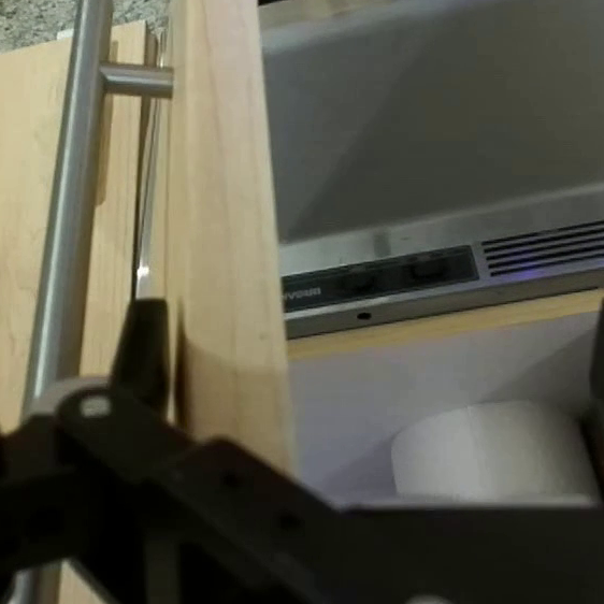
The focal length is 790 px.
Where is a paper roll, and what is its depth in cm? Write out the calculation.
Position in the image: (494, 450)
Edge pixels: (391, 454), (587, 454)
Span in the image = 587 - 391 = 196 px
Real span ~ 14.9 cm
Depth = focal length * real span / span in the image = 790 * 14.9 / 196 = 60.1 cm
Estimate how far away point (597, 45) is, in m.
0.481
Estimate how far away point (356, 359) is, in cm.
54.0
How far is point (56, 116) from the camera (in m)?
0.718
